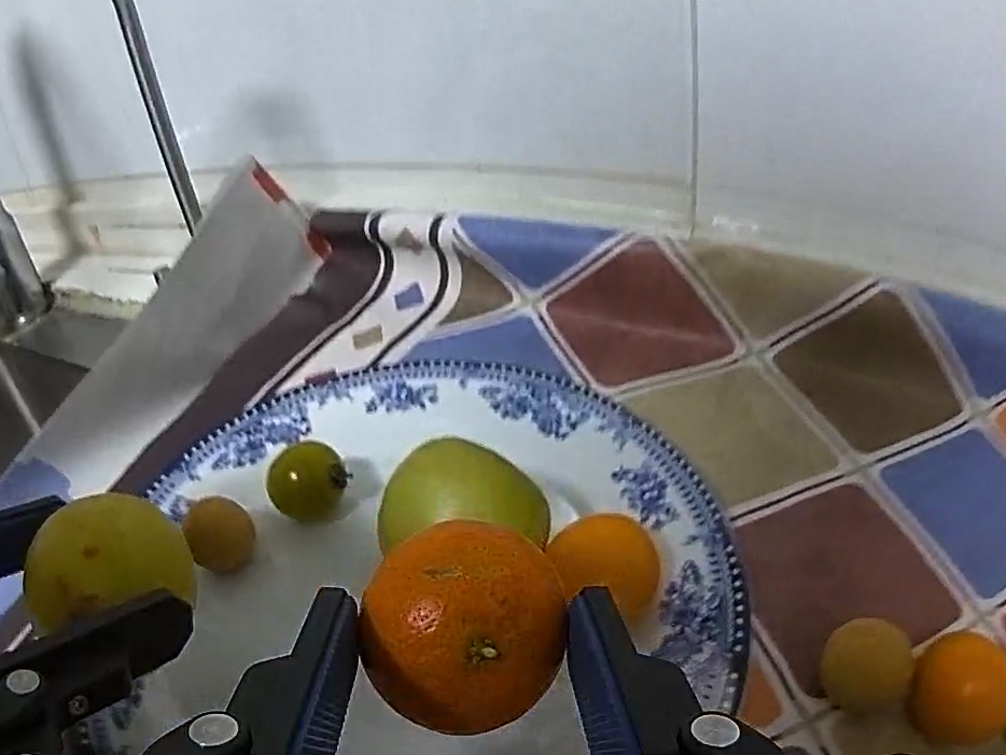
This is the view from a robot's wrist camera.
At which pixel can you see a small orange fruit, and how far away, in centimetres? Don't guess: give skip if it isn't shown.
Answer: x=604, y=563, 18 cm
Locate a green apple and estimate the distance from the camera (centimetres). Don't guess: give skip if it isn't shown.
Answer: x=464, y=492, 18 cm
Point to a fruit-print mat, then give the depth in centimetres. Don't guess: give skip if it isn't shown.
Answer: skip
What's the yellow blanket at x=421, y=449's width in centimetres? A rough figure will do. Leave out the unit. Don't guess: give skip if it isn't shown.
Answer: skip
Find a small yellow-brown fruit and give the pixel. Don't guess: give skip if it isn't shown.
Answer: x=219, y=533
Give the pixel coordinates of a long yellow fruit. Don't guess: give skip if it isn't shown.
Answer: skip
Give a pixel on a small green tomato, and its distance along the optical axis in centimetres. Don't guess: give skip if it isn't shown.
Answer: x=306, y=479, 22 cm
